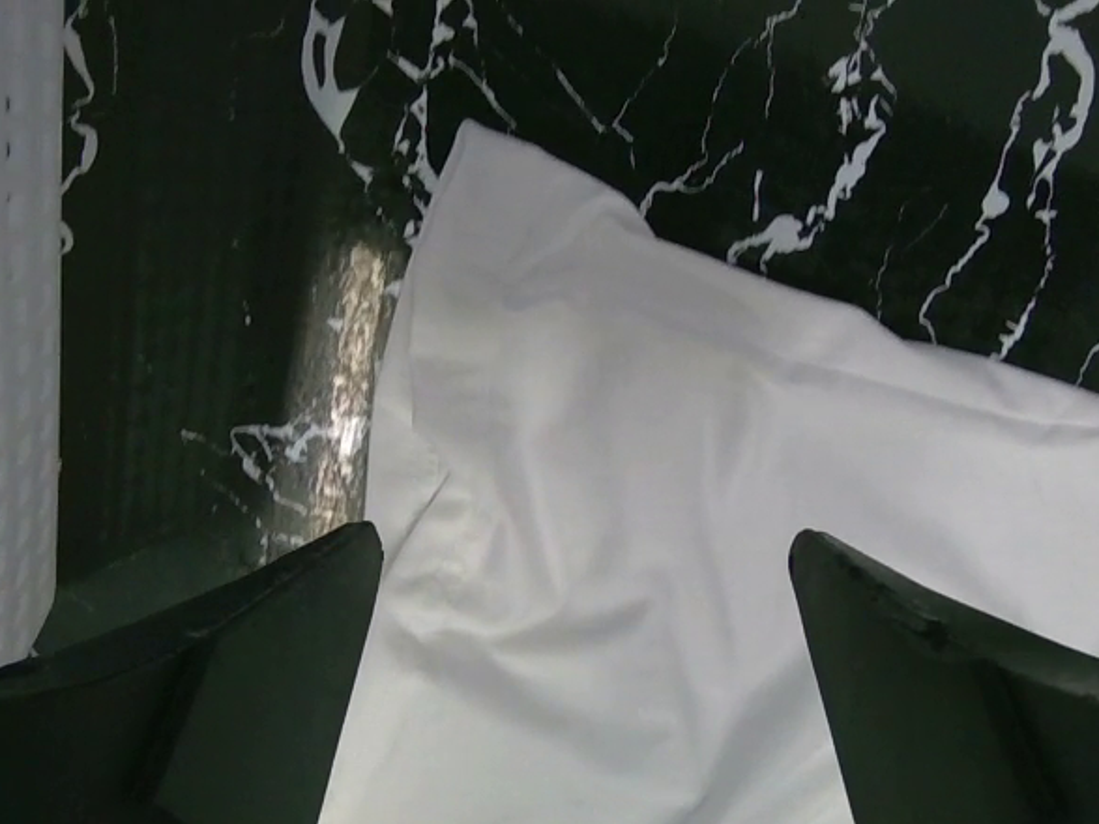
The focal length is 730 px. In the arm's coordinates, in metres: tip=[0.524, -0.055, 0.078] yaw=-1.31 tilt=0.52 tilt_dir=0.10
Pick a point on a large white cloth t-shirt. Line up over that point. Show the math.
Large white cloth t-shirt: pixel (616, 422)
Where the gripper would land: (569, 447)
Error right in the picture ~ 0.013 m
Error up in the picture ~ 0.007 m
Picture right, in the arm's axes = (cos(yaw), sin(yaw)) = (cos(-1.31), sin(-1.31)) = (0.258, -0.966)
Picture up, in the arm's axes = (-sin(yaw), cos(yaw)) = (0.966, 0.258)
Move = error right * picture right + error up * picture up = 0.013 * (0.258, -0.966) + 0.007 * (0.966, 0.258) = (0.010, -0.011) m
New position = tip + move = (0.524, -0.055) + (0.010, -0.011) = (0.534, -0.066) m
Length of the move = sqrt(0.010**2 + (-0.011)**2) = 0.015 m
Lined up before the move (within 0.02 m)? 0.015 < 0.02, so yes
